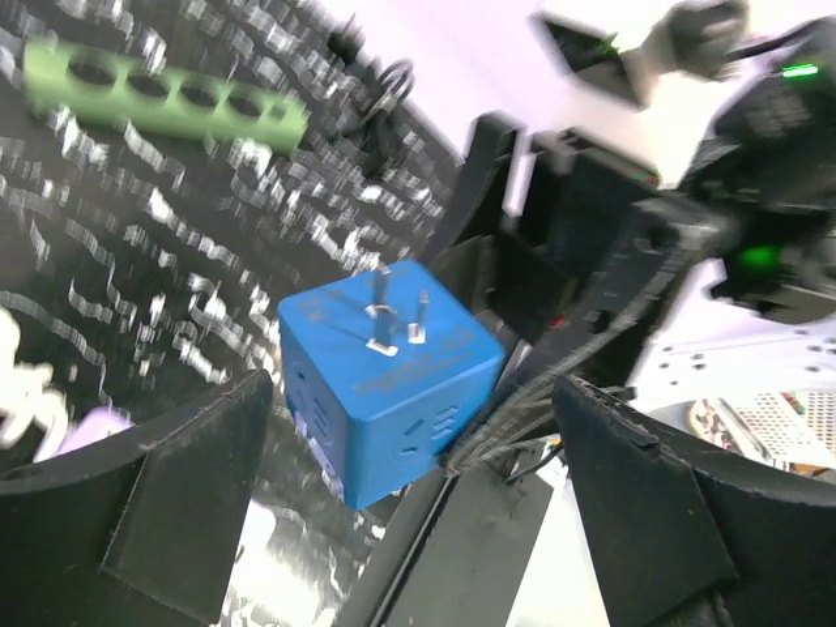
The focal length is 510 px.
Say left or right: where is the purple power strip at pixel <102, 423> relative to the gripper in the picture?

left

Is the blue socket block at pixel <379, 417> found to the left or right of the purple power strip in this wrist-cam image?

right

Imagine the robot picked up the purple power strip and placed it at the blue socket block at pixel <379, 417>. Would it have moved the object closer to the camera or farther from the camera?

closer

